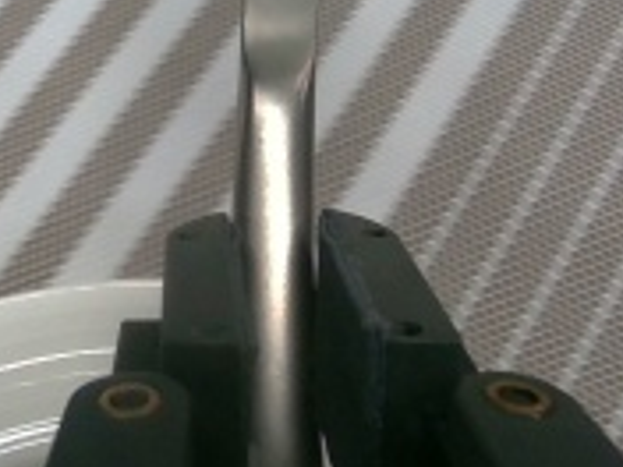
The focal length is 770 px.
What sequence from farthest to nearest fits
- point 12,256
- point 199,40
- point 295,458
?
1. point 199,40
2. point 12,256
3. point 295,458

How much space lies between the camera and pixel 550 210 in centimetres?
18.5

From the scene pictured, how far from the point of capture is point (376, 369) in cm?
7.6

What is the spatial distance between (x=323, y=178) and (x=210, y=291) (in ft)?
0.33

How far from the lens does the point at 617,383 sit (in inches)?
6.84

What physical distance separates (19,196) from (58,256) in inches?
0.71

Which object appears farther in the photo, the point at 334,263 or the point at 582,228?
the point at 582,228

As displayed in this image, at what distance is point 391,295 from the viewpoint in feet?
0.27

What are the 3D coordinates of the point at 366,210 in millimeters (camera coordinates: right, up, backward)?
(12, 5, -181)

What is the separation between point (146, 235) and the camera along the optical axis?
0.572 ft

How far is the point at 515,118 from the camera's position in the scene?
19.1 cm

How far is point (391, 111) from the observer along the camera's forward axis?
0.19m

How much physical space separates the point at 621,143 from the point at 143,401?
0.15 meters

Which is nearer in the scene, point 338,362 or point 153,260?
point 338,362

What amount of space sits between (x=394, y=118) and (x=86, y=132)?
0.243 ft

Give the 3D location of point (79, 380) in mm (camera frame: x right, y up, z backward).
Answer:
(-41, -26, -133)

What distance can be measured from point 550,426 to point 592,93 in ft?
0.47

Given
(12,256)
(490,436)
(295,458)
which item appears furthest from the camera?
(12,256)

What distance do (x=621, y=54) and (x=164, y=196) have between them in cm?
11.6

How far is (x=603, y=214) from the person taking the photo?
185 mm

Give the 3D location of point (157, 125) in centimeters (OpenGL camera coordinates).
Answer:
(-3.7, 2.6, -18.3)

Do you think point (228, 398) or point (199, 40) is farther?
point (199, 40)

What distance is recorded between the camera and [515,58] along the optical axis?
0.20 meters
